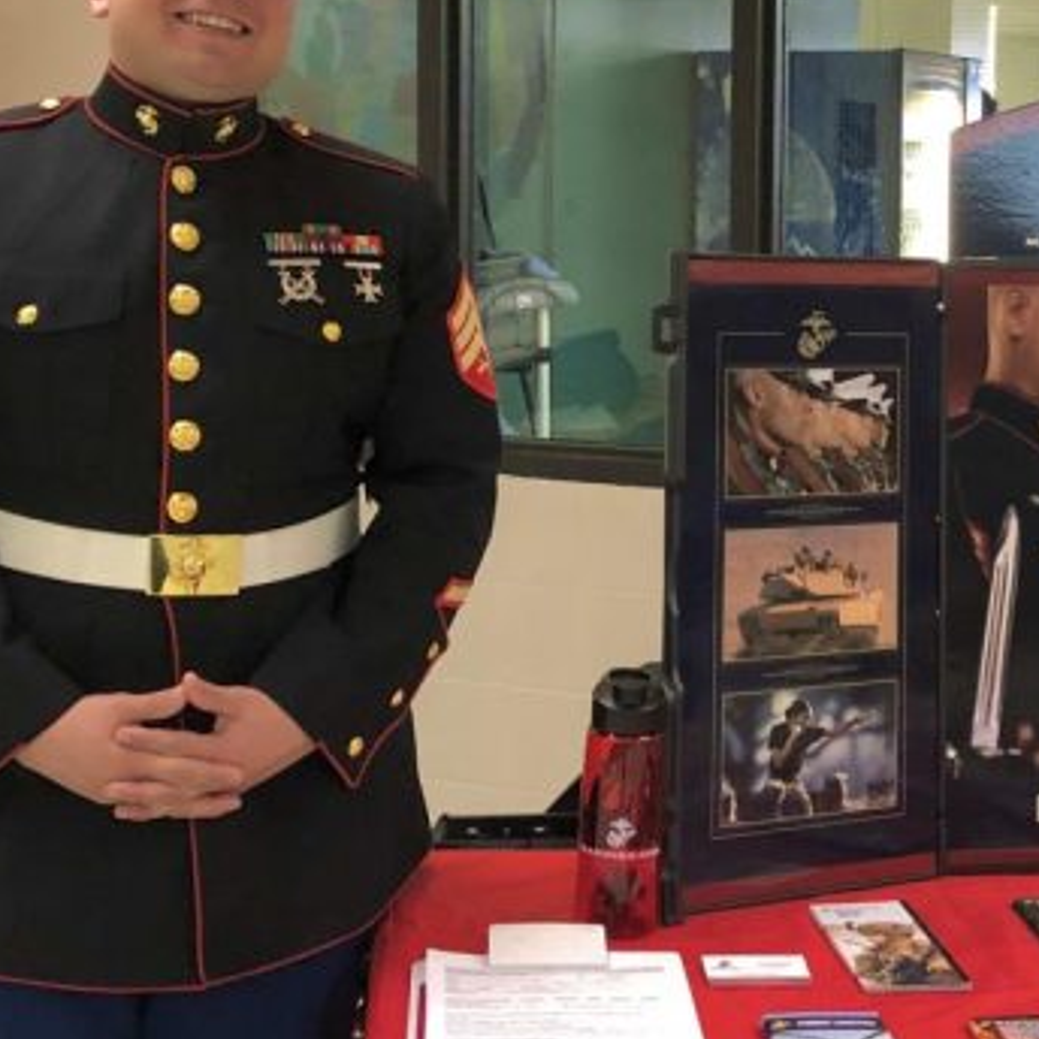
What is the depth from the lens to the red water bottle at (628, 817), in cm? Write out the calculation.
Edges: (627, 667), (615, 937)
Actual size across the line of sight ~ 24.9 cm
Size in the image = sqrt((627 - 615)**2 + (937 - 667)**2) = 270 px
Focal length ~ 1940 px
Distance = focal length * actual size / size in the image = 1940 * 24.9 / 270 = 178.9 cm
